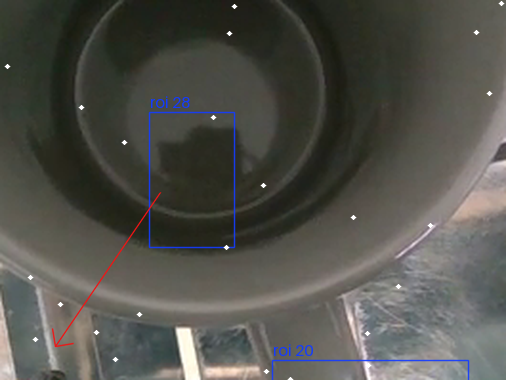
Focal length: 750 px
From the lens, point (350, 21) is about 164 millimetres away.
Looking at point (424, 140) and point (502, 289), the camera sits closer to point (424, 140).
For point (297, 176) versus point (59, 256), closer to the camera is point (59, 256).
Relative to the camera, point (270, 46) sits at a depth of 200 millimetres.
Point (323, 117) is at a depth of 198 millimetres.
